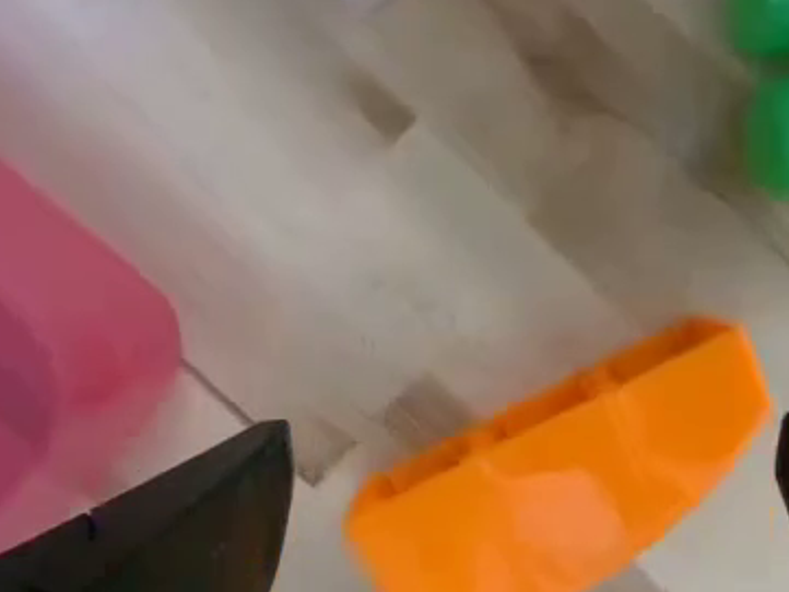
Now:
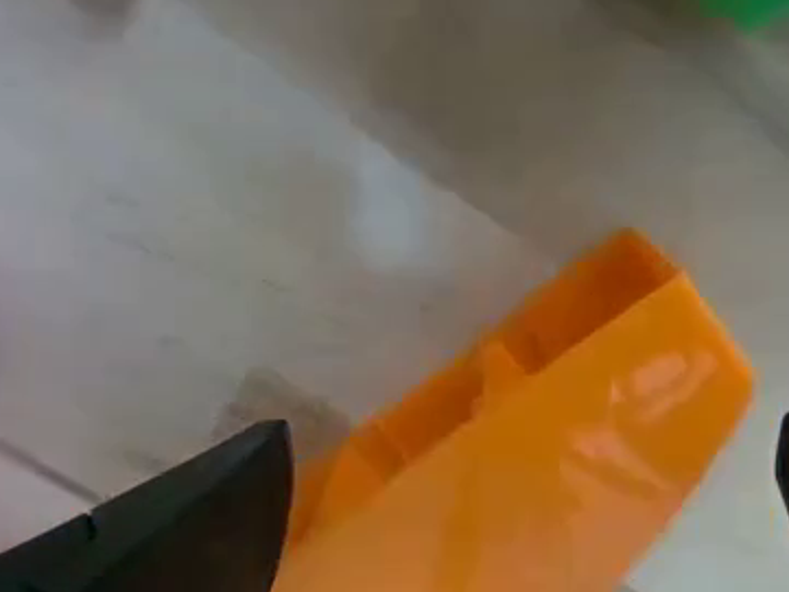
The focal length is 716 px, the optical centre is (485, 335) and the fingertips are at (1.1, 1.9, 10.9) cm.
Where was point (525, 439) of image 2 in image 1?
[607, 428]
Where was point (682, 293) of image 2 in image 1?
[735, 340]
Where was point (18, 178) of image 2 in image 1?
[304, 224]
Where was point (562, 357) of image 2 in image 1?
[642, 376]
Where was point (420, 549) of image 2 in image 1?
[506, 501]
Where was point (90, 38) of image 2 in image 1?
[374, 147]
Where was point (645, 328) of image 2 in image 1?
[699, 363]
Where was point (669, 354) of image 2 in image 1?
[715, 381]
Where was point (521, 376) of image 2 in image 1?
[611, 385]
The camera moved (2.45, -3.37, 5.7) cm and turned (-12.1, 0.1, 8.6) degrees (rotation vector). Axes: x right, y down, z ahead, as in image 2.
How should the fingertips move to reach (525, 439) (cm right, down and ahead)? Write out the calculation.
Match in image 1: (607, 428)
Lens distortion: small
Without the rotation = (607, 428) rotated by (12.1, -0.1, -8.6) degrees = (607, 258)
Parallax in y = 258 − 439 = -181 px
Pixels from centre = 258 − 335 = -77 px
Depth = (focal length × move down − pixels from centre × move ahead) / parallax = (716 × (-3.37) − (-77) × 5.7) / (-181) = (-2412.92 − (-438.9)) / (-181) = -1974.02 / (-181) = 10.9 cm
Right of the camera = (x − centre x) × depth / focal length = (525 − 485) × 10.9 / 716 = 0.6 cm
Down from the camera = (y − centre y) × depth / focal length = (439 − 335) × 10.9 / 716 = 1.6 cm
From the fingertips = (right, down, depth) − fingertips = (0.6, 1.6, 10.9) − (1.1, 1.9, 10.9) = (-0.5, -0.3, 0.0) cm
Would closing now pinch that exact spot? yes
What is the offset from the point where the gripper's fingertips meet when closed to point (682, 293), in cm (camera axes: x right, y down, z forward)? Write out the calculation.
Match in image 1: (735, 340)
Lens distortion: small
Without the rotation = (735, 340) rotated by (12.1, -0.1, -8.6) degrees = (727, 148)
Parallax in y = 148 − 293 = -145 px
Pixels from centre = 148 − 335 = -187 px
Depth = (focal length × move down − pixels from centre × move ahead) / parallax = (716 × (-3.37) − (-187) × 5.7) / (-145) = (-2412.92 − (-1065.9)) / (-145) = -1347.02 / (-145) = 9.3 cm
Right of the camera = (x − centre x) × depth / focal length = (682 − 485) × 9.3 / 716 = 2.6 cm
Down from the camera = (y − centre y) × depth / focal length = (293 − 335) × 9.3 / 716 = -0.5 cm
From the fingertips = (right, down, depth) − fingertips = (2.6, -0.5, 9.3) − (1.1, 1.9, 10.9) = (1.5, -2.4, -1.6) cm
Would closing now pinch that exact spot? no
